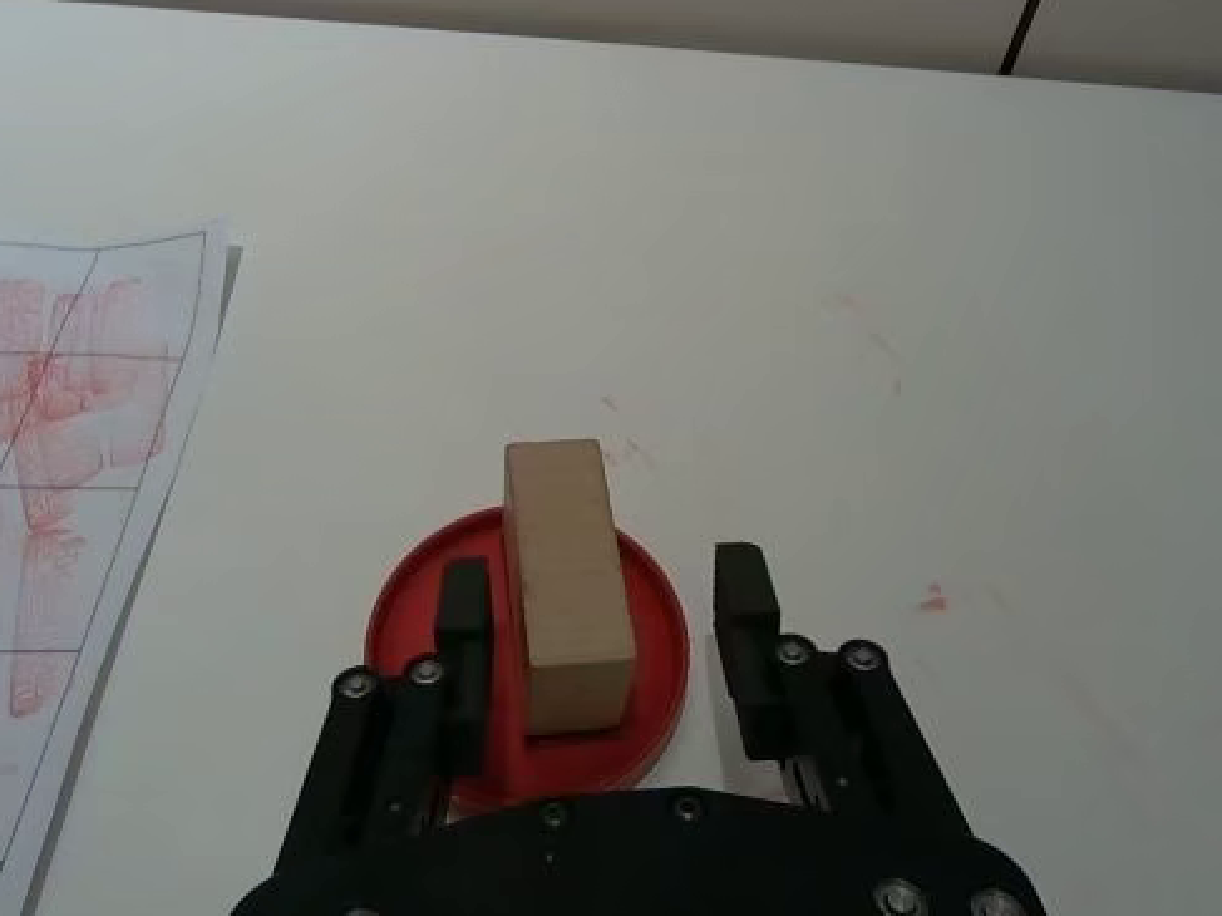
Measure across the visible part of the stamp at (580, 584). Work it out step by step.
Real span ≈ 1.7 cm
Edges: (521, 592), (623, 580)
Span in the image = √((623 − 521)² + (592 − 580)²) = 103 px
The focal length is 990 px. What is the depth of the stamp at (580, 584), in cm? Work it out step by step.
Distance = focal length × real span / span in the image = 990 × 1.7 / 103 = 16.3 cm
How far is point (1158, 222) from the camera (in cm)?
29.4
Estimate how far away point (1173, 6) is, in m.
0.32
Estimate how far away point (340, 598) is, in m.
0.21
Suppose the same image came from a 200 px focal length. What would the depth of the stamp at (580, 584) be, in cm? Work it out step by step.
Distance = focal length × real span / span in the image = 200 × 1.7 / 103 = 3.3 cm
